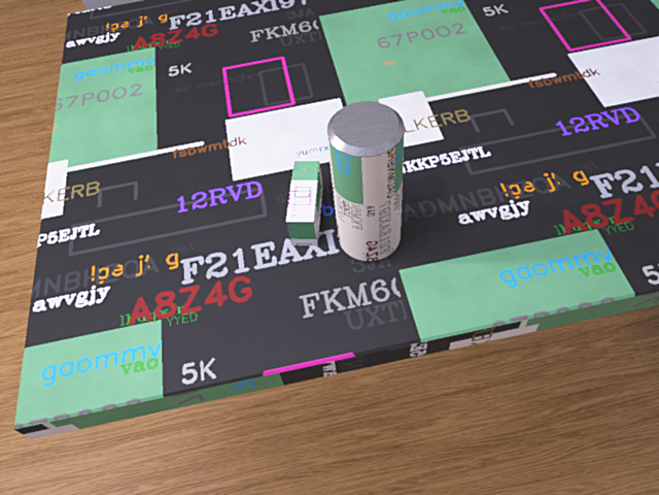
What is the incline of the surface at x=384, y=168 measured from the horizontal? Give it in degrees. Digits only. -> 90
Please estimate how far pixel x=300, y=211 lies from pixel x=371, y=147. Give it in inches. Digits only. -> 5
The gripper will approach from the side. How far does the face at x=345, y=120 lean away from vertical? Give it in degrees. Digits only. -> 90
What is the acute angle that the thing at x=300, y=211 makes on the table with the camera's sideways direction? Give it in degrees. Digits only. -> 87
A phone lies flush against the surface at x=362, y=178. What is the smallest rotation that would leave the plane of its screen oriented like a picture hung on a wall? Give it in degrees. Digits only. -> 0
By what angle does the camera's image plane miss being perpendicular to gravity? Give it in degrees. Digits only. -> 35
